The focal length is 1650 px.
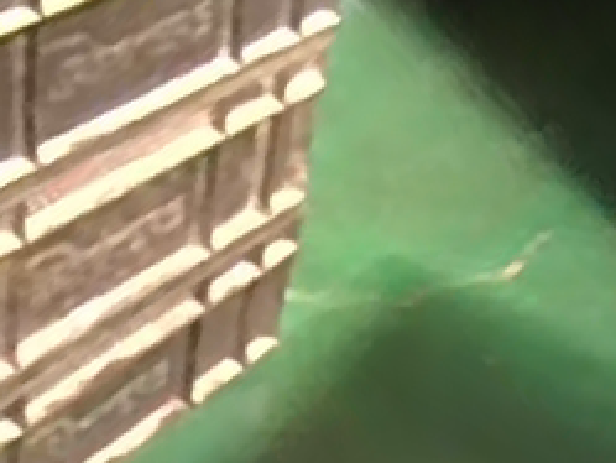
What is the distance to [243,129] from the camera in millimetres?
893

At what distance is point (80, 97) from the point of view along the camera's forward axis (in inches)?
29.90

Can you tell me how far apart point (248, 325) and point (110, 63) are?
0.934 ft

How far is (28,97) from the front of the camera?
728 millimetres

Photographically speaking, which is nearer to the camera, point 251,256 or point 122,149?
point 122,149

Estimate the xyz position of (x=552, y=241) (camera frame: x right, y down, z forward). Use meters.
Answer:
(0.177, 0.007, 1.197)

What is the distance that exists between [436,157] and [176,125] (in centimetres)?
44.0

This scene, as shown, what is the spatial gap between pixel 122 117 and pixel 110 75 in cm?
3.3

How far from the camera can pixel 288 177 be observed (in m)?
0.95

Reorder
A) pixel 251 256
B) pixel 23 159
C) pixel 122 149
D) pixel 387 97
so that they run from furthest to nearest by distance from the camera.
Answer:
pixel 387 97
pixel 251 256
pixel 122 149
pixel 23 159

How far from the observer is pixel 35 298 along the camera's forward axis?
0.81m

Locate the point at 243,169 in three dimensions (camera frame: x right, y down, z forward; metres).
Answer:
(-0.036, -0.035, 0.920)

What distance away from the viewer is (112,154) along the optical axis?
2.662 ft

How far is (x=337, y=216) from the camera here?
46.49 inches

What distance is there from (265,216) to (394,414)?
147mm

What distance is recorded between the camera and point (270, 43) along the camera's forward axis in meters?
0.88

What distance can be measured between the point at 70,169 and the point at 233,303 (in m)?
0.23

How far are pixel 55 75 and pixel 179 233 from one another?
0.18 metres

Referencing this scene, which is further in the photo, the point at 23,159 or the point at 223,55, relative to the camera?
the point at 223,55

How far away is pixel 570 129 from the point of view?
1939 mm

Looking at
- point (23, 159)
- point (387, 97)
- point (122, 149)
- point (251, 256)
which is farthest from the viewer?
point (387, 97)

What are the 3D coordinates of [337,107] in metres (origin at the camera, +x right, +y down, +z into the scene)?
(0.023, -0.098, 1.301)

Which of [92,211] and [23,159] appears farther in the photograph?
[92,211]
